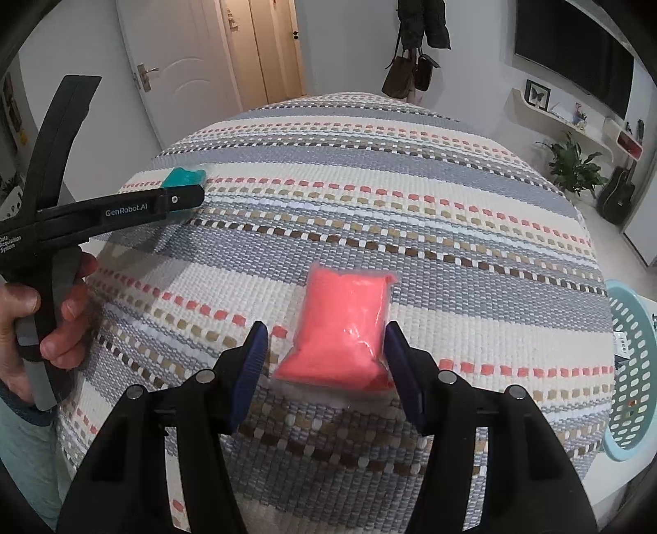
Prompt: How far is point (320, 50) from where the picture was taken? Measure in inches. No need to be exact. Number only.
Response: 46

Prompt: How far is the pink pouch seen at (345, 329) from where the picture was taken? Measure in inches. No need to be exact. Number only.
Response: 5

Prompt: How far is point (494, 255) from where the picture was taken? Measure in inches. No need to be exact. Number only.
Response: 6

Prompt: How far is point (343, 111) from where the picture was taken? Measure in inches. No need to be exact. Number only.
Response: 12

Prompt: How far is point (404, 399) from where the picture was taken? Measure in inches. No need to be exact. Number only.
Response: 3

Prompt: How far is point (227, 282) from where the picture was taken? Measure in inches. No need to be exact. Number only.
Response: 6

